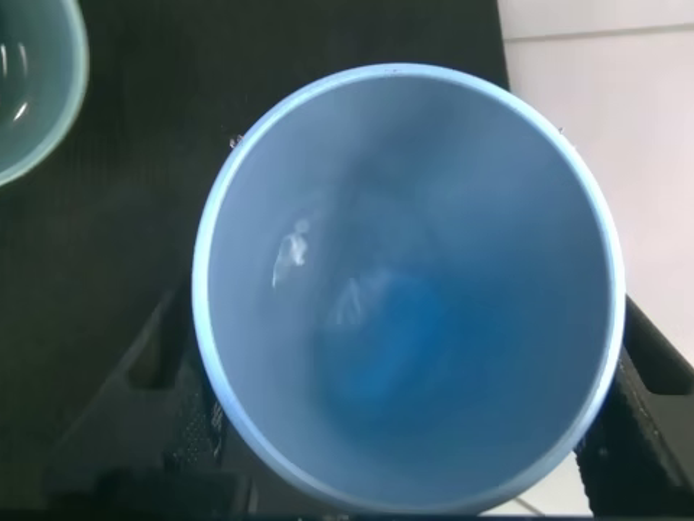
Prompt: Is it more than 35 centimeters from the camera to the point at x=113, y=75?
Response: no

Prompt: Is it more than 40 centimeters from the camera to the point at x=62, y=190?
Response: no

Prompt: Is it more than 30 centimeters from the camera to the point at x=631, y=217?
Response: yes

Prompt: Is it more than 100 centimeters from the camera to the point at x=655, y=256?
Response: no

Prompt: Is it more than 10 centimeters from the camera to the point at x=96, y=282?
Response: yes

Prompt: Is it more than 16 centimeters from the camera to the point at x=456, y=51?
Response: yes

